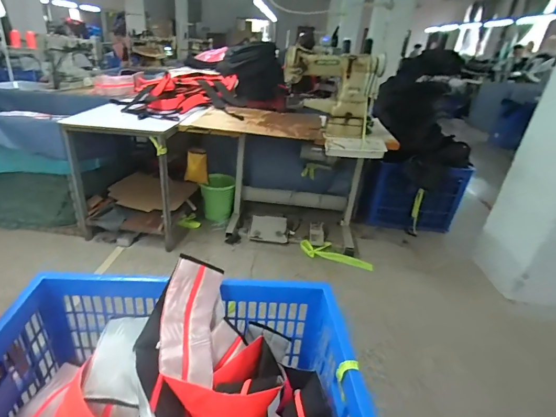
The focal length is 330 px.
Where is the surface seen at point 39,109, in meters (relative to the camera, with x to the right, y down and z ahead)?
(-1.671, -0.697, 2.123)

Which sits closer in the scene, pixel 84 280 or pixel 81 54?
pixel 84 280

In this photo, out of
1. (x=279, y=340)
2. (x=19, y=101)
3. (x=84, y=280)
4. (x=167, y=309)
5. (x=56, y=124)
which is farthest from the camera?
(x=19, y=101)

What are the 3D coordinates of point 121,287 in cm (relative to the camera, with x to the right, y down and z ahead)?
(-43.9, 22.2, 87.5)

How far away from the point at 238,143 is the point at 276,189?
1.325 ft

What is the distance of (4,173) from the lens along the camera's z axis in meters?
1.612

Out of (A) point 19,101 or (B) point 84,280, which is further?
(A) point 19,101

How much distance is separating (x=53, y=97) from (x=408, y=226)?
8.423 ft

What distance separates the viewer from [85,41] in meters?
2.240

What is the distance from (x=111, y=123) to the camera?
5.350 ft

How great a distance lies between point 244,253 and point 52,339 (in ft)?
3.531

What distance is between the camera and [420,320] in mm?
1763

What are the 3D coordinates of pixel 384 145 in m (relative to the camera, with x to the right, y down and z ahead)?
(0.505, -0.302, 1.627)

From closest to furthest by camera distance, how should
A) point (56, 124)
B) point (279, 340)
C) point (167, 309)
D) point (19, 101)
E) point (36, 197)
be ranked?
point (167, 309) < point (279, 340) < point (56, 124) < point (36, 197) < point (19, 101)

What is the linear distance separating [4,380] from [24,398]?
0.417 ft

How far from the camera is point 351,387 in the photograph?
2.245 ft

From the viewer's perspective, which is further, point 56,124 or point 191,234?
point 191,234

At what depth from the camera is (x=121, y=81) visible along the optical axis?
7.013ft

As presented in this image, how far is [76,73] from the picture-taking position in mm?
2342

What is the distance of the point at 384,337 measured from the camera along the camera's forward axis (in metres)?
1.651

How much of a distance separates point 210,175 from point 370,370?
1419 millimetres

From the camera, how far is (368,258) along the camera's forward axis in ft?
6.568

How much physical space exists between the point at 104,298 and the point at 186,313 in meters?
0.282
